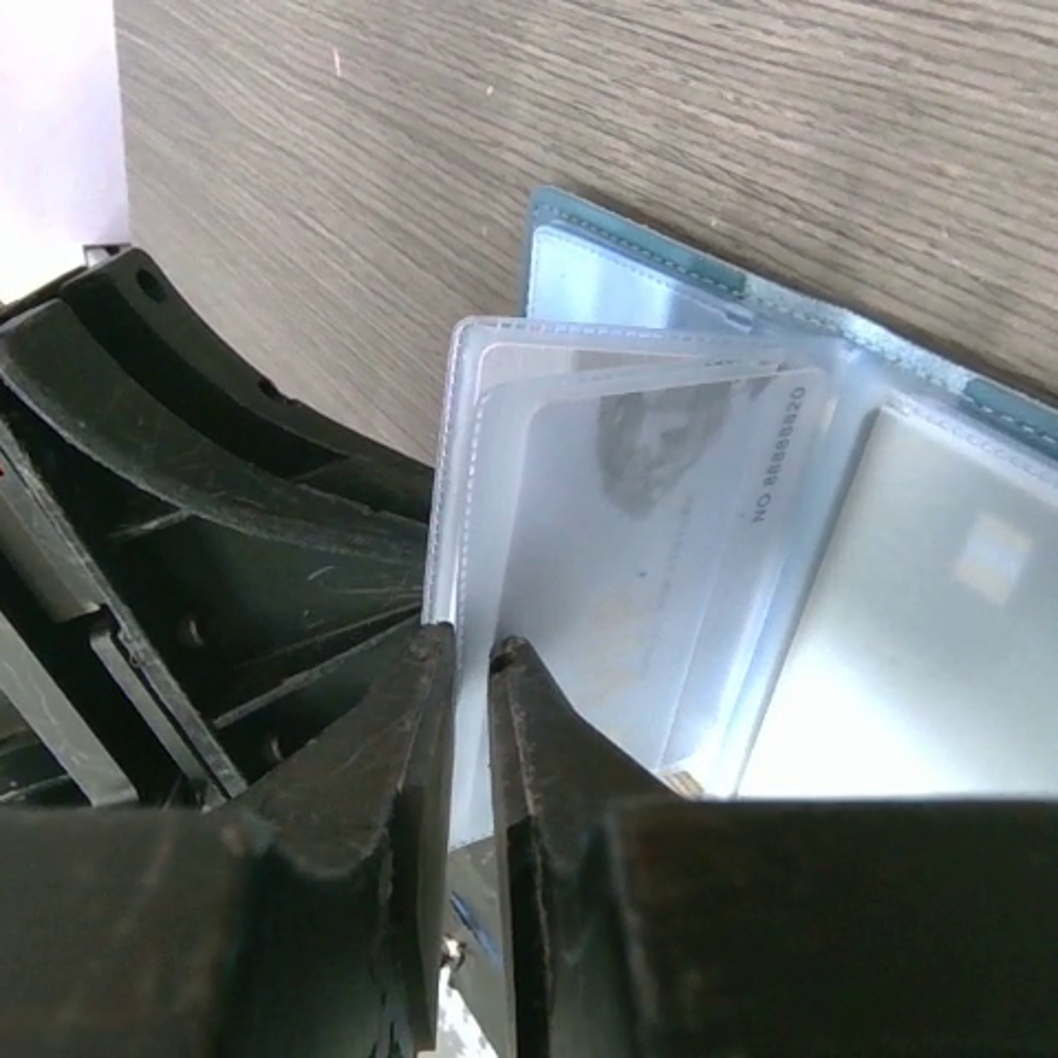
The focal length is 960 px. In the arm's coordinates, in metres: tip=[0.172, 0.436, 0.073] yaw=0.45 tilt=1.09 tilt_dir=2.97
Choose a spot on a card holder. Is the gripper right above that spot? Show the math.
Card holder: at (607, 274)
Where the gripper would land: (744, 577)
Error right in the image ≈ -0.039 m
Error up in the image ≈ 0.053 m
Image right, in the arm's axes = (cos(yaw), sin(yaw)) = (cos(0.45), sin(0.45)) = (0.900, 0.435)
Image up, in the arm's axes = (-sin(yaw), cos(yaw)) = (-0.435, 0.900)
Move = error right × image right + error up × image up = -0.039 × (0.900, 0.435) + 0.053 × (-0.435, 0.900) = (-0.058, 0.031) m
New position = tip + move = (0.172, 0.436) + (-0.058, 0.031) = (0.114, 0.467) m
Length of the move = √((-0.058)² + 0.031²) = 0.066 m
Lined up (within 0.02 m)? 0.066 ≥ 0.02, so no
